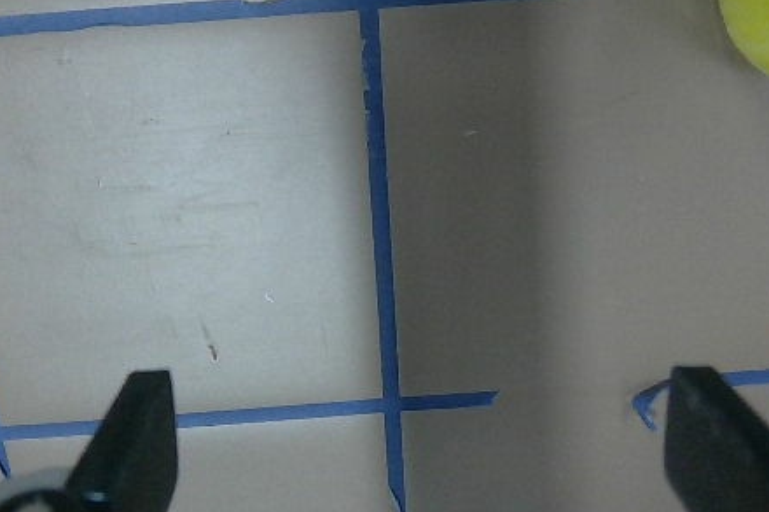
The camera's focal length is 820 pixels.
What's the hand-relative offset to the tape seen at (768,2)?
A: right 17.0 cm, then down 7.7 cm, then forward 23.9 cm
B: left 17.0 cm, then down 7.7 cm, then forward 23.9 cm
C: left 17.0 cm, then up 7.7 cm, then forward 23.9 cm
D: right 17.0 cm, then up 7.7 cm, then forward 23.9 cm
D

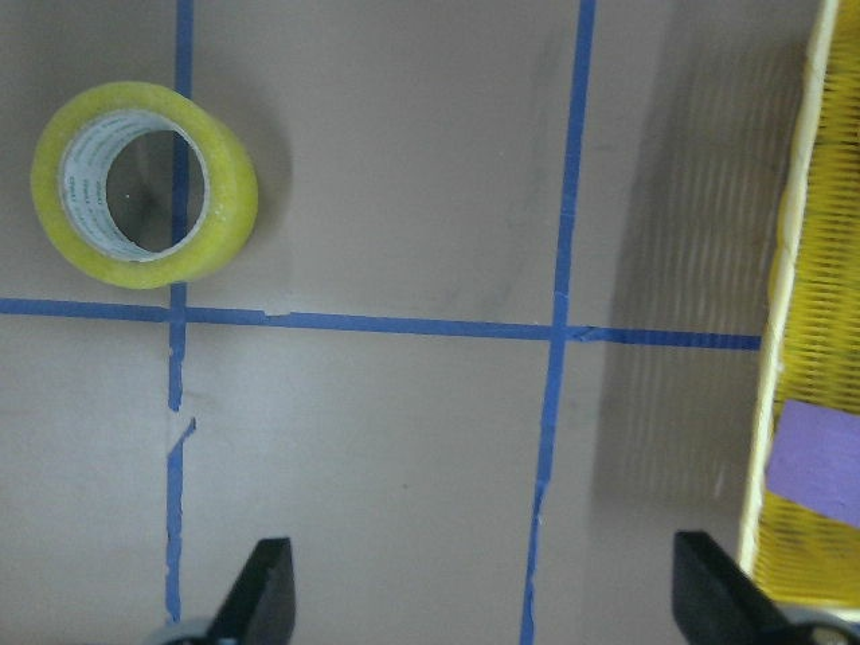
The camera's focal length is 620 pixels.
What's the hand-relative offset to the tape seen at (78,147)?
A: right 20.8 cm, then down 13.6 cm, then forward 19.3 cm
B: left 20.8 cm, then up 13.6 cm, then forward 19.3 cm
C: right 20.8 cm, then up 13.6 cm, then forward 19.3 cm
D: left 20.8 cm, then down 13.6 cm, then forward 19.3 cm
B

